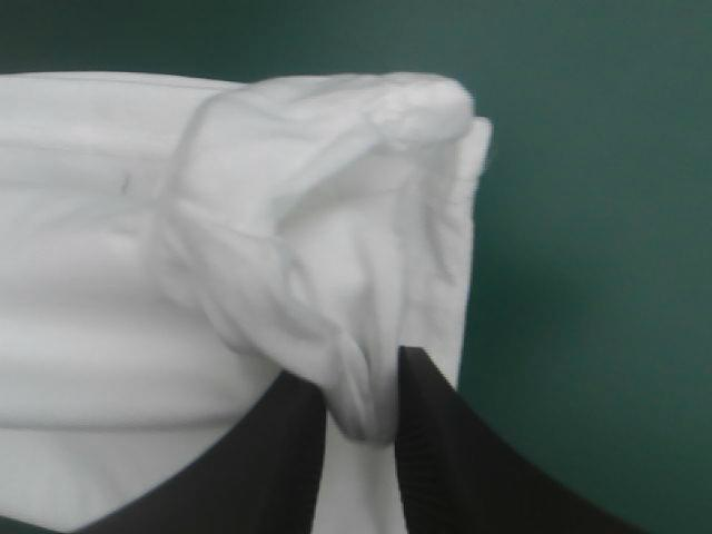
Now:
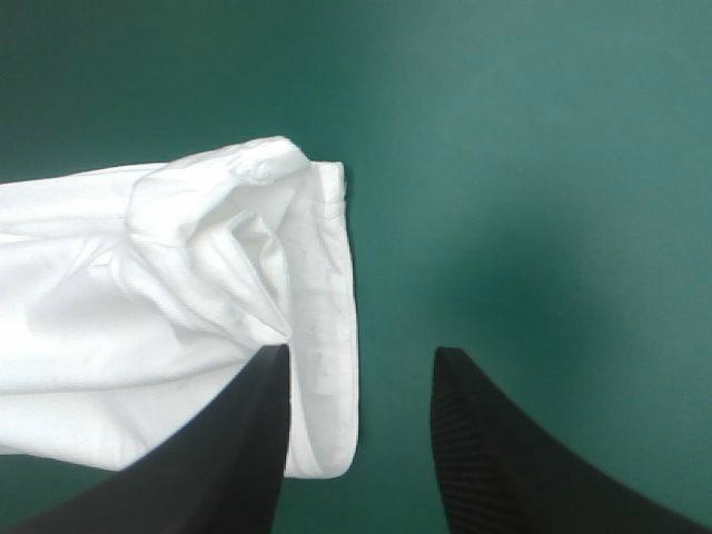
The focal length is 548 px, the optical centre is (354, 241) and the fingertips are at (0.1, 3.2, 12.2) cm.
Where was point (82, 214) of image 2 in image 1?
[38, 139]
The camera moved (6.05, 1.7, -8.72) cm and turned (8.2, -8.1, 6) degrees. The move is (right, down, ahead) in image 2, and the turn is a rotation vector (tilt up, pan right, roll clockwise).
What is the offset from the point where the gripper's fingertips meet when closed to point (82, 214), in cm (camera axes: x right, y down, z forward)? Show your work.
Match in image 1: (38, 139)
Lens distortion: small
With the camera's turn undone = (38, 139) rotated by (-8.2, 8.1, -6) degrees = (133, 250)
Shift in x = 133 - 82 = 51 px
Pixels from centre = 133 - 354 = -221 px
Depth = (focal length · move right - pixels from centre · move ahead) / shift = (548 · 6.05 - (-221) · (-8.72)) / 51 = (3315.4 - 1927.12) / 51 = 1388.28 / 51 = 27.2 cm
Right of the camera ≈ -13.4 cm
Down from the camera ≈ -1.3 cm
From the fingertips = (right, down, depth) - fingertips = (-13.4, -1.3, 27.2) - (0.1, 3.2, 12.2) = (-13.5, -4.5, 15.0) cm
Between the fingers? no
